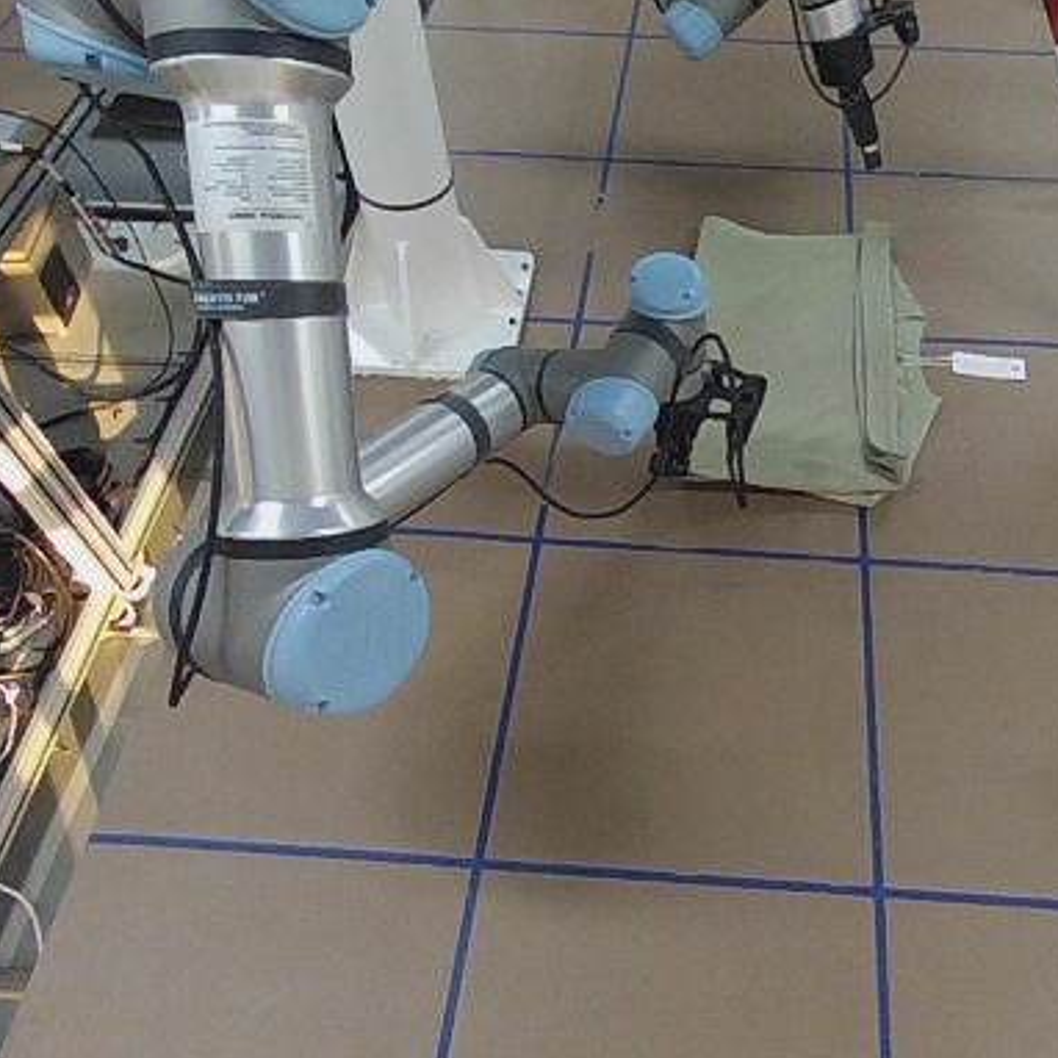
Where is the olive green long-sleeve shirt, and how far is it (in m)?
(829, 322), 1.468 m
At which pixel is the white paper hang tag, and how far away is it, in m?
(973, 364), 1.430 m
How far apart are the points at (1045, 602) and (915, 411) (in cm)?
32.0
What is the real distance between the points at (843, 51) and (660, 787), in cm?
94.9
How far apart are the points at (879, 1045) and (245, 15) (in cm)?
92.0
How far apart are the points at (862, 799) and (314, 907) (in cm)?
55.6
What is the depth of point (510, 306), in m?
1.464
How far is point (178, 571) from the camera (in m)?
0.719
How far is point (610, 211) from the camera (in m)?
1.626
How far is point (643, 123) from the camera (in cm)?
177.1
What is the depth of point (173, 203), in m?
0.645
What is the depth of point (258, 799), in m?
1.058
